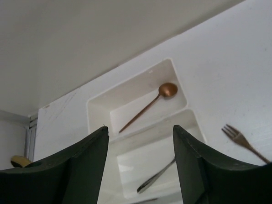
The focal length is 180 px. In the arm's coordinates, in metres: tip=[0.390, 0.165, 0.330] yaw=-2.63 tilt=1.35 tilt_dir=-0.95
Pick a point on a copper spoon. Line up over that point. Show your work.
Copper spoon: at (150, 105)
Where the gripper would land: (210, 168)
Offset right in the picture ≈ -0.134 m
Offset up in the picture ≈ 0.177 m
Picture right, in the arm's axes = (cos(yaw), sin(yaw)) = (cos(-2.63), sin(-2.63)) = (-0.872, -0.490)
Picture up, in the arm's axes = (-sin(yaw), cos(yaw)) = (0.490, -0.872)
Move = offset right × picture right + offset up × picture up = -0.134 × (-0.872, -0.490) + 0.177 × (0.490, -0.872) = (0.204, -0.089) m
Goal = tip + move = (0.390, 0.165) + (0.204, -0.089) = (0.594, 0.076) m
Distance to move = √(0.204² + (-0.089)²) = 0.223 m
Lined up already (within 0.02 m)? 0.223 ≥ 0.02, so no
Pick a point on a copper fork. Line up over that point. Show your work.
Copper fork: at (239, 139)
Where the gripper would land: (210, 168)
Offset right in the picture ≈ 0.068 m
Offset up in the picture ≈ 0.051 m
Picture right, in the arm's axes = (cos(yaw), sin(yaw)) = (cos(-2.63), sin(-2.63)) = (-0.872, -0.490)
Picture up, in the arm's axes = (-sin(yaw), cos(yaw)) = (0.490, -0.872)
Move = offset right × picture right + offset up × picture up = 0.068 × (-0.872, -0.490) + 0.051 × (0.490, -0.872) = (-0.034, -0.078) m
Goal = tip + move = (0.390, 0.165) + (-0.034, -0.078) = (0.356, 0.087) m
Distance to move = √((-0.034)² + (-0.078)²) = 0.085 m
Lined up already (within 0.02 m)? 0.085 ≥ 0.02, so no
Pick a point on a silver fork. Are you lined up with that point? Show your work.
Silver fork: at (158, 175)
Where the gripper would land: (210, 168)
Offset right in the picture ≈ -0.124 m
Offset up in the picture ≈ -0.008 m
Picture right, in the arm's axes = (cos(yaw), sin(yaw)) = (cos(-2.63), sin(-2.63)) = (-0.872, -0.490)
Picture up, in the arm's axes = (-sin(yaw), cos(yaw)) = (0.490, -0.872)
Move = offset right × picture right + offset up × picture up = -0.124 × (-0.872, -0.490) + (-0.008) × (0.490, -0.872) = (0.104, 0.068) m
Goal = tip + move = (0.390, 0.165) + (0.104, 0.068) = (0.494, 0.233) m
Distance to move = √(0.104² + 0.068²) = 0.124 m
Lined up (within 0.02 m)? 0.124 ≥ 0.02, so no
